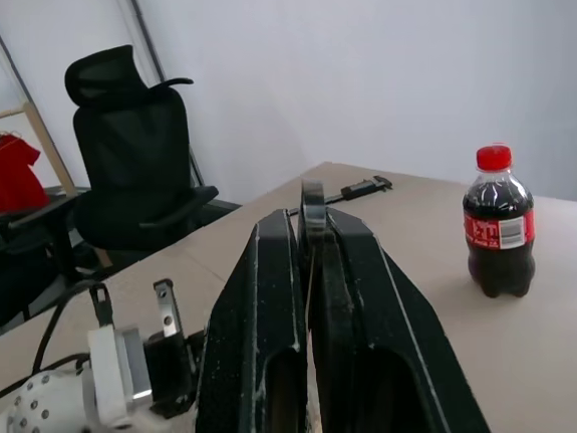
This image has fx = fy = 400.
Work out how long the cola bottle is. -> 5.7in
How far does the cola bottle lie from the point of view of this shot? -> 14.2in
